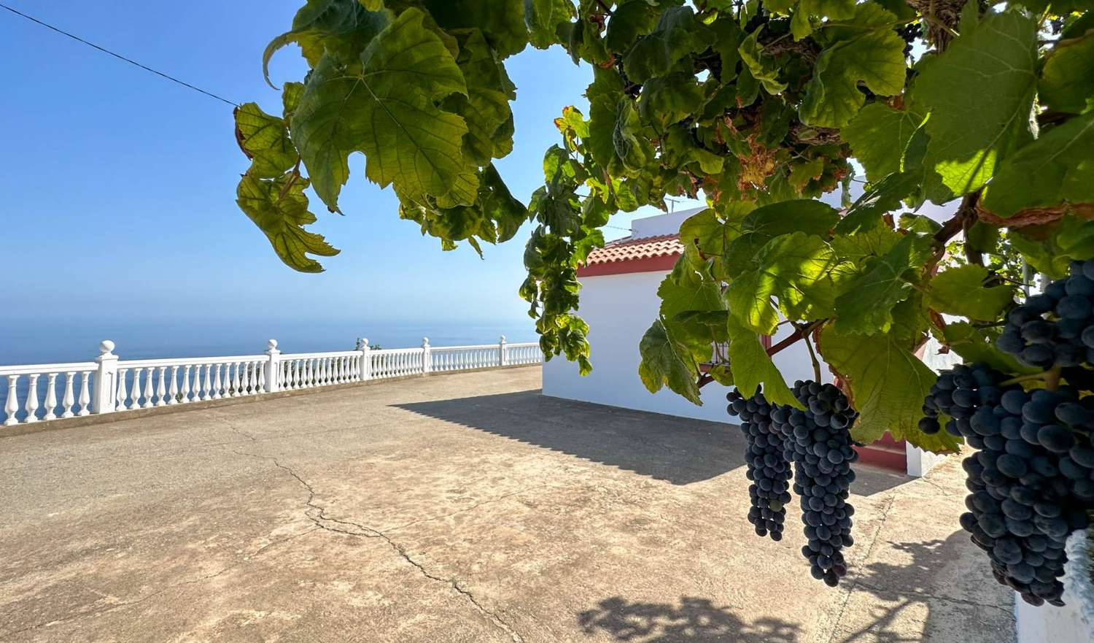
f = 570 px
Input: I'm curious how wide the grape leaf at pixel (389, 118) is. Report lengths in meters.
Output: Roughly 0.166 m
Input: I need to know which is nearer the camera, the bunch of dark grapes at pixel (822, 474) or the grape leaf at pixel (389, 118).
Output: The grape leaf
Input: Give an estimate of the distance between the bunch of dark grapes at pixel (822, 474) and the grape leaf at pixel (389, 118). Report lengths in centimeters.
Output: Roughly 55.9 cm
